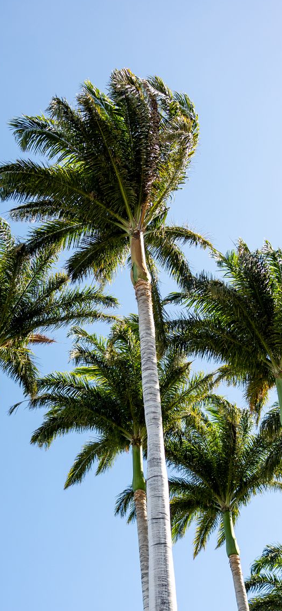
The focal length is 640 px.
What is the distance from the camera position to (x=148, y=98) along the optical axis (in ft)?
45.9

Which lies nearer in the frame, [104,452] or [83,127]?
[83,127]

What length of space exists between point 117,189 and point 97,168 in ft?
2.13

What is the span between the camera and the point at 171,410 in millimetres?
19896

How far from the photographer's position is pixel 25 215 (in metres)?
16.8

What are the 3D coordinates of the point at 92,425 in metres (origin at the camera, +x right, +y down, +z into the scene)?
(-1.45, 3.63, 19.36)

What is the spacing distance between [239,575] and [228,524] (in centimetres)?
155

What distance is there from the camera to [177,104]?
1415 centimetres

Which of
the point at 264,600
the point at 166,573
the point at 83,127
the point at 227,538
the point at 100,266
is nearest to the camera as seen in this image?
the point at 166,573

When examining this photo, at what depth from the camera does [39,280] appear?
1864 cm

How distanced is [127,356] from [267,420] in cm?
451

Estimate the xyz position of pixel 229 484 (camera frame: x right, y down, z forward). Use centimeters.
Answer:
(286, 576, 2067)

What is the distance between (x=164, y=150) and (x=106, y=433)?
8.88 metres

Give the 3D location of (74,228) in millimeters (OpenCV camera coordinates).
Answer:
(-1727, -2000, 16661)

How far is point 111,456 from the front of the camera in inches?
835

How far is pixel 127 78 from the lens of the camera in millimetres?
13549

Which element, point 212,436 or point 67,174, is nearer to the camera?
point 67,174

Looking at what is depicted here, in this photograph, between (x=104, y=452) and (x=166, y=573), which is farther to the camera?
(x=104, y=452)

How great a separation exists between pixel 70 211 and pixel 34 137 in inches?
77.0

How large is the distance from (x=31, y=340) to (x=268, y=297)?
26.6 feet

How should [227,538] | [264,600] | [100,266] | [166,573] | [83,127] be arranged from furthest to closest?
[264,600], [227,538], [100,266], [83,127], [166,573]

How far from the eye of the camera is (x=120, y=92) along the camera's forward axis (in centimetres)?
1406

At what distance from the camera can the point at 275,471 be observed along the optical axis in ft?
63.8
